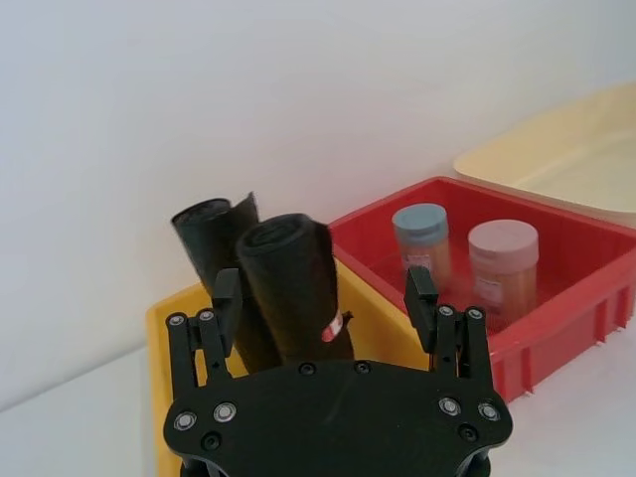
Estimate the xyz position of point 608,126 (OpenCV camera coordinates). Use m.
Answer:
(0.428, -0.172, 0.573)

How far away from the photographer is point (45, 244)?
37.3 centimetres

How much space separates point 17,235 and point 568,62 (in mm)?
734

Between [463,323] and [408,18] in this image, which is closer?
[463,323]

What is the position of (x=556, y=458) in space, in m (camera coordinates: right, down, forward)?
(0.143, 0.130, 0.233)

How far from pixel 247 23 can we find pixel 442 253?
0.292 metres

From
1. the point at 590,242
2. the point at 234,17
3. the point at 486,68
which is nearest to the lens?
the point at 590,242

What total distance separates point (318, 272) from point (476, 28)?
44.0 cm

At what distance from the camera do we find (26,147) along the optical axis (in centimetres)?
34.1

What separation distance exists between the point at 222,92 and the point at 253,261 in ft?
0.810

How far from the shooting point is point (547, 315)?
9.42 inches

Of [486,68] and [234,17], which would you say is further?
[486,68]

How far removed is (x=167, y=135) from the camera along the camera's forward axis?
0.385 m

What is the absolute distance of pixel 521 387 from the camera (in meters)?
0.267

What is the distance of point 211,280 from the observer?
294mm

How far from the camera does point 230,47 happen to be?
15.00 inches

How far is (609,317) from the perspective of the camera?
28.7 cm

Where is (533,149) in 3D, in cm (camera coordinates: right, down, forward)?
(29.4, -12.8, 53.3)

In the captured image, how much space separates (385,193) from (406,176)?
0.038m

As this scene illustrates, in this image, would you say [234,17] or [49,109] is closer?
[49,109]

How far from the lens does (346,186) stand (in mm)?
484

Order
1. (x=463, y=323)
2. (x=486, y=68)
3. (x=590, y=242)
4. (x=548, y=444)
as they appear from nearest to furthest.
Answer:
(x=463, y=323) < (x=548, y=444) < (x=590, y=242) < (x=486, y=68)

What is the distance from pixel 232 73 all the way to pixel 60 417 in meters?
0.375
